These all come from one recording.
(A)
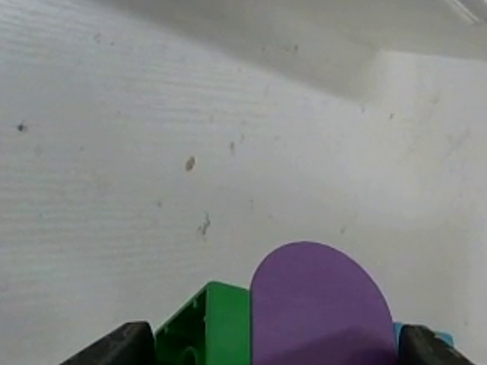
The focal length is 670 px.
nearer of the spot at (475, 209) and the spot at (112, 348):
the spot at (112, 348)
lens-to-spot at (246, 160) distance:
27.9 cm
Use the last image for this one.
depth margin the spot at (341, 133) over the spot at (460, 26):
7.8 cm
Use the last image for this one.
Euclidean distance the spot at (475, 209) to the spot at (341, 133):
22.2 cm
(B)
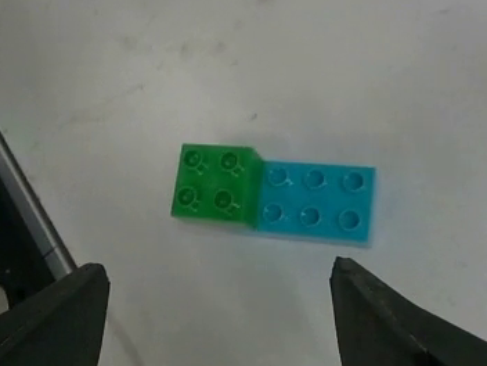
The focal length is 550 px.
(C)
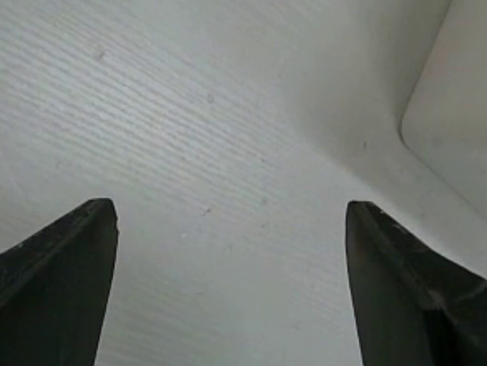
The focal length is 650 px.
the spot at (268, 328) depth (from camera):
28.5 cm
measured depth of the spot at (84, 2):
22.5 cm
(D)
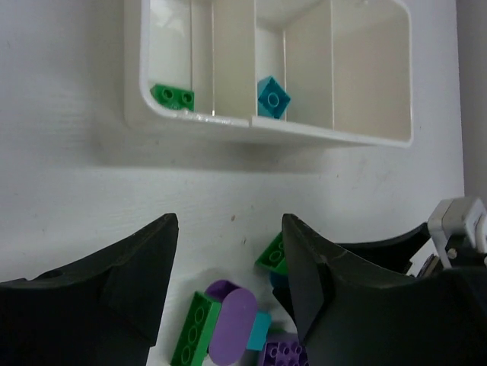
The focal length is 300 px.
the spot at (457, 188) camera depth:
59.0 cm
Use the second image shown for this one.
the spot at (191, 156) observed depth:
22.9 cm
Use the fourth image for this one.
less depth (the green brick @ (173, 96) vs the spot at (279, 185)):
the green brick @ (173, 96)
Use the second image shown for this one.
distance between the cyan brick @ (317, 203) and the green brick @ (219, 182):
4.2 cm
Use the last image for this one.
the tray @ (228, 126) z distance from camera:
18.3 cm
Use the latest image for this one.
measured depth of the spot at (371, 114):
31.9 cm
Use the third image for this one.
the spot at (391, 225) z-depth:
12.5 cm
